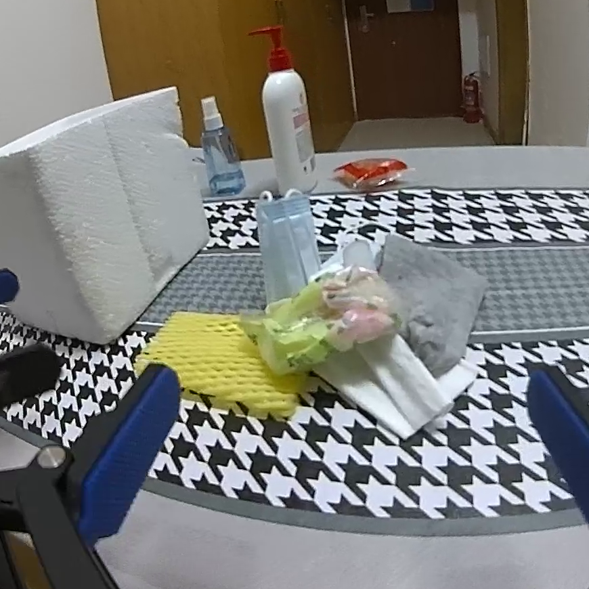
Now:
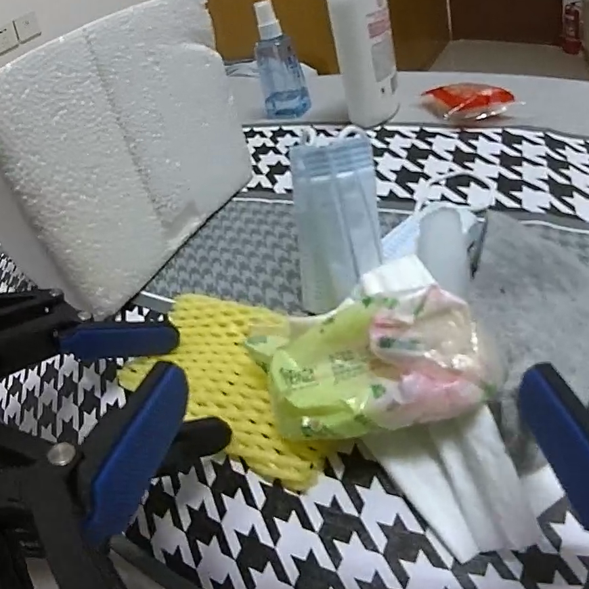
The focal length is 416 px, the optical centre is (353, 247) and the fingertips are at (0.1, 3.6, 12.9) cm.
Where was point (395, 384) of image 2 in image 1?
[340, 319]
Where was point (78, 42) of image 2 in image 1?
[99, 125]
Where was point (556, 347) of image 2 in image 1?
[442, 308]
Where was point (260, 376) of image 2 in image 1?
[248, 348]
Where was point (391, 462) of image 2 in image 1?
[344, 387]
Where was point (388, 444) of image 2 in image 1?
[340, 376]
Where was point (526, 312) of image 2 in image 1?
[418, 289]
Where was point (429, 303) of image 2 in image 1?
[353, 274]
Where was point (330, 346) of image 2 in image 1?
[298, 310]
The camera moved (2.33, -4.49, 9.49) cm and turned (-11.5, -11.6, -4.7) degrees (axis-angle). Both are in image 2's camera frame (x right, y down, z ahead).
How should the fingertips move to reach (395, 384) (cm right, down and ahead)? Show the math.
Same point in image 1: (340, 319)
Lens distortion: small
With the camera's turn undone = (340, 319) rotated by (11.5, 11.6, 4.7) degrees = (422, 237)
Disparity in y = 237 - 384 = -147 px
Pixels from centre = 237 - 247 = -10 px
Depth = (focal length × move down - pixels from centre × move ahead) / disparity = (416 × (-4.49) - (-10) × 9.49) / (-147) = (-1867.84 - (-94.9)) / (-147) = -1772.94 / (-147) = 12.1 cm
Right of the camera ≈ 1.3 cm
Down from the camera ≈ 4.2 cm
Offset = (right, down, depth) - fingertips = (1.3, 4.2, 12.1) - (0.1, 3.6, 12.9) = (1.2, 0.6, -0.8) cm
Between the fingers? yes
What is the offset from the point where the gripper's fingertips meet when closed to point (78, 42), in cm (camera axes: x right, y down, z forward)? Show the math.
Same point in image 1: (99, 125)
Lens distortion: too large to triangulate
Estimated depth ≈ 16.5 cm
Right of the camera ≈ -14.6 cm
Down from the camera ≈ -10.9 cm
Offset = (right, down, depth) - fingertips = (-14.6, -10.9, 16.5) - (0.1, 3.6, 12.9) = (-14.7, -14.5, 3.6) cm
Between the fingers? no
